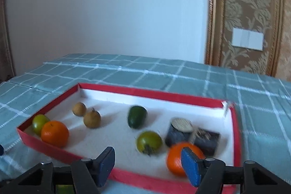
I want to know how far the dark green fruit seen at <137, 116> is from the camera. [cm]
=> About 29.1 centimetres.
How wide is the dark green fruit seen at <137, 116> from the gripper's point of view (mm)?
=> That'd be about 30 millimetres.
